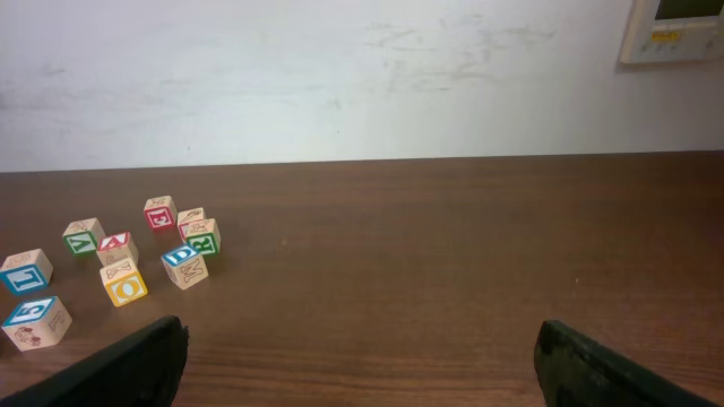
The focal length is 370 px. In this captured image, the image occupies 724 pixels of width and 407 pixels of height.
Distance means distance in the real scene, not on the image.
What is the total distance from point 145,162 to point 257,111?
0.241m

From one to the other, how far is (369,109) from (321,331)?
0.385 meters

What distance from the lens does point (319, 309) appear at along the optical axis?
1.114ft

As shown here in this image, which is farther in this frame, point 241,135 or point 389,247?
point 241,135

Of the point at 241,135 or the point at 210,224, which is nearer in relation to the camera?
the point at 210,224

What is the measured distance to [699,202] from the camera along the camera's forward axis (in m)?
0.459

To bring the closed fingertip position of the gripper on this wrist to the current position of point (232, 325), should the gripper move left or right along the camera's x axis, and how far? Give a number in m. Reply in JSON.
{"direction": "left", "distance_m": 0.113}

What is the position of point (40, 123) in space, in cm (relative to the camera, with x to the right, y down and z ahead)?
(-55.9, -13.8, 63.8)

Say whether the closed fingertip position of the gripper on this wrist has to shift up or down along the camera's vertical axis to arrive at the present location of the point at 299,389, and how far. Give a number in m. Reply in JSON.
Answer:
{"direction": "down", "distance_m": 0.104}

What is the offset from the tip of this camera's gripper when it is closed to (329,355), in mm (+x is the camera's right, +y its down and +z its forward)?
(-23, 88, 199)

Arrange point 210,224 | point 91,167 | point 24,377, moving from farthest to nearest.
point 91,167, point 210,224, point 24,377

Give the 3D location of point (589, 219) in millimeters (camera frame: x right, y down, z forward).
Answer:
(279, 21, 440)

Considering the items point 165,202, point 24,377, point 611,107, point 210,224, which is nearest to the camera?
point 24,377

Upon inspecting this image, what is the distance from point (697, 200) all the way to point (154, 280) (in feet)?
2.165

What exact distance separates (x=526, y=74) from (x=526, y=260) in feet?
1.042

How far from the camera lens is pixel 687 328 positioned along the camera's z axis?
29.6 cm

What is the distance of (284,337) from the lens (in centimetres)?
31.3

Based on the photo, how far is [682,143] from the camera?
1.940 feet

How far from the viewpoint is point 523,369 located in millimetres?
273

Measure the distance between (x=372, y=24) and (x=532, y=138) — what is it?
31.5 cm

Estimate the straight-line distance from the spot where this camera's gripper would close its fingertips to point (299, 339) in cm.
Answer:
23.5

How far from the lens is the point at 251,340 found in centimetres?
31.1

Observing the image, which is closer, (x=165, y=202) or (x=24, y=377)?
(x=24, y=377)

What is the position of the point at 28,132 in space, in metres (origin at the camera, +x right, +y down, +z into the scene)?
(-0.588, -0.124, 0.647)

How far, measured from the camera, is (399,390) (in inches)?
10.41

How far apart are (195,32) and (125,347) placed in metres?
0.591

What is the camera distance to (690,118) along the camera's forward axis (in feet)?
1.876
